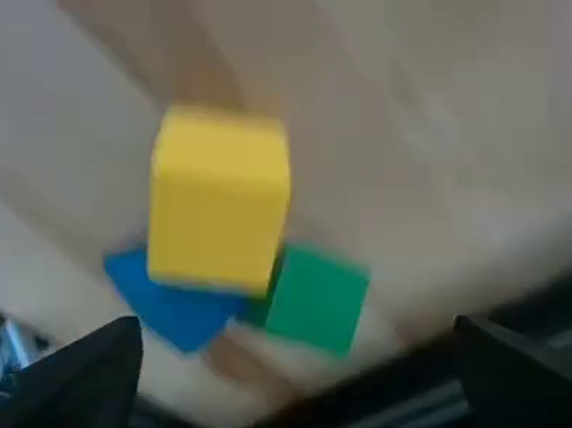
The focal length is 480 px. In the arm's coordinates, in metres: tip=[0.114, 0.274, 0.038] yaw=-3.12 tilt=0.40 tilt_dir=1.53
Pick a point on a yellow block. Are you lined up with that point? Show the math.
Yellow block: pixel (220, 218)
Spot straight below the gripper: (304, 211)
Error right in the image ≈ -0.023 m
Error up in the image ≈ 0.016 m
Image right, in the arm's axes = (cos(yaw), sin(yaw)) = (cos(-3.12), sin(-3.12)) = (-1.000, -0.022)
Image up, in the arm's axes = (-sin(yaw), cos(yaw)) = (0.022, -1.000)
Move = error right × image right + error up × image up = -0.023 × (-1.000, -0.022) + 0.016 × (0.022, -1.000) = (0.023, -0.015) m
Goal = tip + move = (0.114, 0.274) + (0.023, -0.015) = (0.137, 0.259) m
Distance to move = √(0.023² + (-0.015)²) = 0.027 m
Lined up (within 0.02 m)? 0.027 ≥ 0.02, so no
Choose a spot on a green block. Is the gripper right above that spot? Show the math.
Green block: pixel (318, 300)
Spot straight below the gripper: (304, 211)
Error right in the image ≈ 0.005 m
Error up in the image ≈ -0.026 m
Image right, in the arm's axes = (cos(yaw), sin(yaw)) = (cos(-3.12), sin(-3.12)) = (-1.000, -0.022)
Image up, in the arm's axes = (-sin(yaw), cos(yaw)) = (0.022, -1.000)
Move = error right × image right + error up × image up = 0.005 × (-1.000, -0.022) + (-0.026) × (0.022, -1.000) = (-0.006, 0.026) m
Goal = tip + move = (0.114, 0.274) + (-0.006, 0.026) = (0.108, 0.300) m
Distance to move = √((-0.006)² + 0.026²) = 0.027 m
Lined up (within 0.02 m)? 0.027 ≥ 0.02, so no
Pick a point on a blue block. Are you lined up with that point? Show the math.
Blue block: pixel (176, 310)
Spot straight below the gripper: (304, 211)
Error right in the image ≈ -0.041 m
Error up in the image ≈ -0.030 m
Image right, in the arm's axes = (cos(yaw), sin(yaw)) = (cos(-3.12), sin(-3.12)) = (-1.000, -0.022)
Image up, in the arm's axes = (-sin(yaw), cos(yaw)) = (0.022, -1.000)
Move = error right × image right + error up × image up = -0.041 × (-1.000, -0.022) + (-0.030) × (0.022, -1.000) = (0.040, 0.031) m
Goal = tip + move = (0.114, 0.274) + (0.040, 0.031) = (0.154, 0.305) m
Distance to move = √(0.040² + 0.031²) = 0.051 m
Lined up (within 0.02 m)? 0.051 ≥ 0.02, so no
